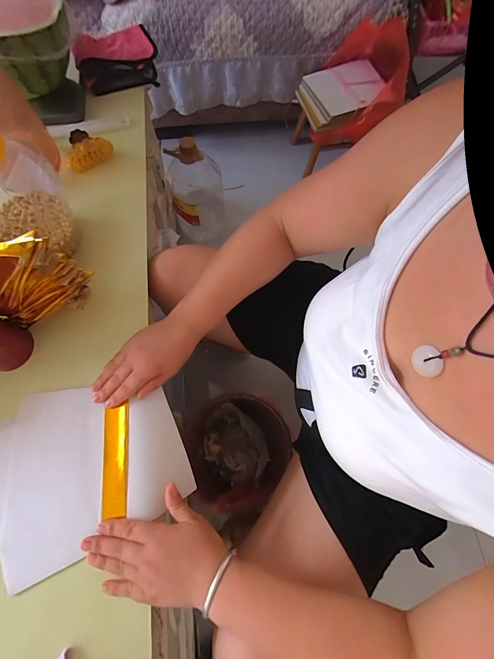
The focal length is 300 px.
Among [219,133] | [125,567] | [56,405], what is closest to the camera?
[125,567]

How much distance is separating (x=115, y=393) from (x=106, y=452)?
0.264 ft

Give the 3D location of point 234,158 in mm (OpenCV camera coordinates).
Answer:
(-52, -727, 1281)

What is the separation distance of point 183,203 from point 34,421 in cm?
73.3

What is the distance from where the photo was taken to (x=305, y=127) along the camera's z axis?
1.205m

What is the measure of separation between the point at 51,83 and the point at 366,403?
2.440 feet

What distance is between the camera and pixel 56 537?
0.371m

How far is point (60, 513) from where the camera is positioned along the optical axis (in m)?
0.382

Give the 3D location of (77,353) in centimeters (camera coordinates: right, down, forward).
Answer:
(-26.2, 3.6, 46.6)

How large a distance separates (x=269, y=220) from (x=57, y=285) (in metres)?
0.307

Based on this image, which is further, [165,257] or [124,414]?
[165,257]

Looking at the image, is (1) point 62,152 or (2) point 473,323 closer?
(2) point 473,323

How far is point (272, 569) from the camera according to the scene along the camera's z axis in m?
0.381

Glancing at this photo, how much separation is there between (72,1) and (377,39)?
89.5cm

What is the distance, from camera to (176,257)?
50.8cm

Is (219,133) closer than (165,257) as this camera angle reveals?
No

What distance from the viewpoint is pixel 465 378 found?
0.214 metres

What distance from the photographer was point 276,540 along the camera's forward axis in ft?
1.348

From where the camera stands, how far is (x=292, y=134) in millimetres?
1222

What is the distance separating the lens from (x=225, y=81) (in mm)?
1002

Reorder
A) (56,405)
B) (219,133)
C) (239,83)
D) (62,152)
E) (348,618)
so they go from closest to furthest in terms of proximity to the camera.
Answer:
(348,618) < (56,405) < (62,152) < (239,83) < (219,133)

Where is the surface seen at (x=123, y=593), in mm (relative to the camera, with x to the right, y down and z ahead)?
(-142, 302, 344)

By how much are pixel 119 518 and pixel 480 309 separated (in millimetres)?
437
